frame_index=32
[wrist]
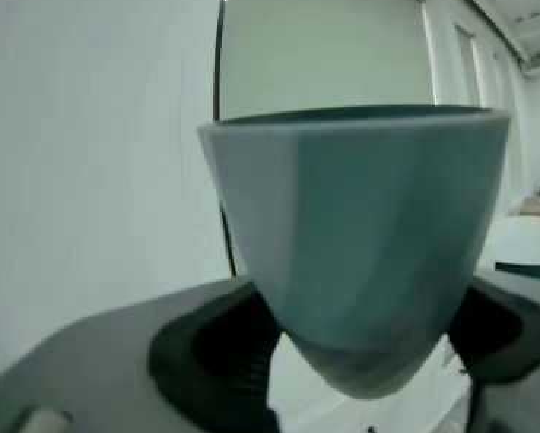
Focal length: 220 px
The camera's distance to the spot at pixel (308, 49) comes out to 91 centimeters.
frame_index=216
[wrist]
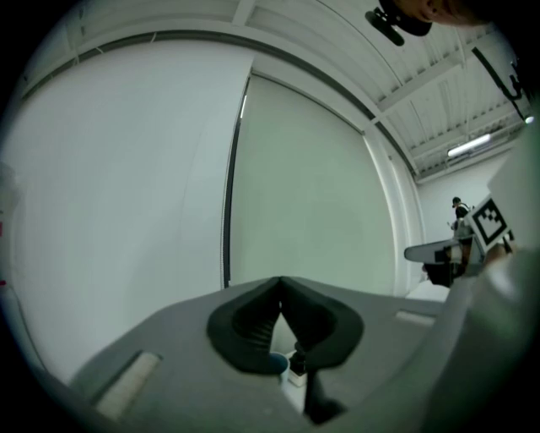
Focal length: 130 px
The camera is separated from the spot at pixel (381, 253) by 90 centimeters.
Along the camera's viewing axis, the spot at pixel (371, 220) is 92 centimeters out.
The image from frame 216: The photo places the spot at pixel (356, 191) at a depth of 91 centimeters.
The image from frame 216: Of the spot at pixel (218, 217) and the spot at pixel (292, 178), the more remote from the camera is the spot at pixel (292, 178).
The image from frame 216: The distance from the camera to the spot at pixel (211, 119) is 38 centimeters.
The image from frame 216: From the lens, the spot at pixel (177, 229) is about 28 centimeters away.
